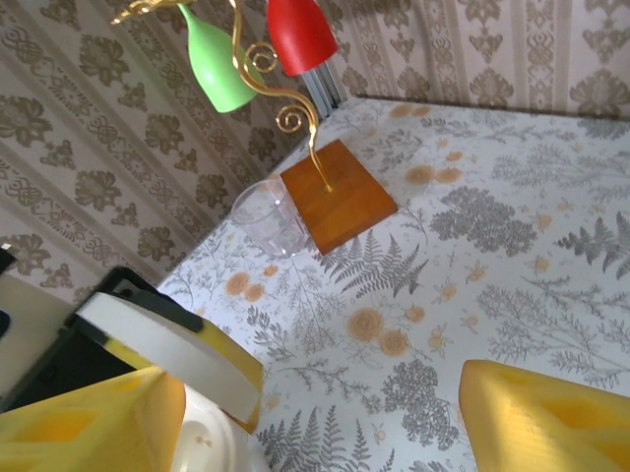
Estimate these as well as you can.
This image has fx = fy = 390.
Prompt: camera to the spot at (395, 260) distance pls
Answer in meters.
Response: 0.47 meters

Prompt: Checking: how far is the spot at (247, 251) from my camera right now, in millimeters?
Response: 602 millimeters

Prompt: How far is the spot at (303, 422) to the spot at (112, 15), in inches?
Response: 24 inches

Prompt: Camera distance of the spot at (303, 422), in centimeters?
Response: 39 centimeters

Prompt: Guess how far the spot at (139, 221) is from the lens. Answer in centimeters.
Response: 67 centimeters

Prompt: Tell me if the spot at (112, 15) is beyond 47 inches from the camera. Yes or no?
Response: No

